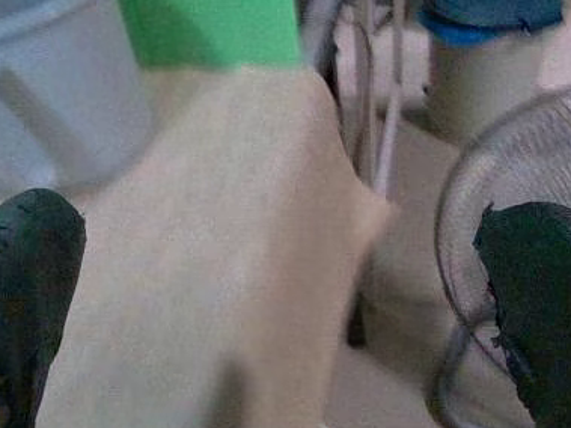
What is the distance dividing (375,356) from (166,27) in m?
0.741

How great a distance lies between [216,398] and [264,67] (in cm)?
16.6

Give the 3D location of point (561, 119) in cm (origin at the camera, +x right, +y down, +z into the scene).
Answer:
(26.3, -9.1, 59.8)

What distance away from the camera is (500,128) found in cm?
62.3

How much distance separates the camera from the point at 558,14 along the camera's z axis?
3.168ft

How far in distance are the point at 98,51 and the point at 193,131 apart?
0.060 m

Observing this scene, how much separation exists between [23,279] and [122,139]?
187mm

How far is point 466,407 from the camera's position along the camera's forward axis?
0.865 m

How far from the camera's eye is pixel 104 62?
0.767ft

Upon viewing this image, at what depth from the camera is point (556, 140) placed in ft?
2.021

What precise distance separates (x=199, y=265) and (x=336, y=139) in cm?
12.1

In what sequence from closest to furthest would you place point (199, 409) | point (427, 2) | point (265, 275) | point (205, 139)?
point (199, 409)
point (265, 275)
point (205, 139)
point (427, 2)

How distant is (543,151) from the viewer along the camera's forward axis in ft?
2.057

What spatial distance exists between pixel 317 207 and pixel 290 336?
65mm

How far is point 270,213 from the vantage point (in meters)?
0.233

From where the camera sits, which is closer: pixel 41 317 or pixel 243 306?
pixel 41 317

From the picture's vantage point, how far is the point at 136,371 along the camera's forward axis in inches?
7.30

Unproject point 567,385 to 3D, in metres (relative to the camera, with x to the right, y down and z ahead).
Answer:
(0.035, 0.021, 0.081)

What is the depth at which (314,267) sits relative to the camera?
267mm

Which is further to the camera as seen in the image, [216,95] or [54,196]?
[216,95]

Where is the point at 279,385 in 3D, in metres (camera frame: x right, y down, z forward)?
(-0.002, 0.060, 0.221)

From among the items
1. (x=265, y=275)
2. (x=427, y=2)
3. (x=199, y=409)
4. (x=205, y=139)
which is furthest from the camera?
(x=427, y=2)

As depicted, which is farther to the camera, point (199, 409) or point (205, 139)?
point (205, 139)
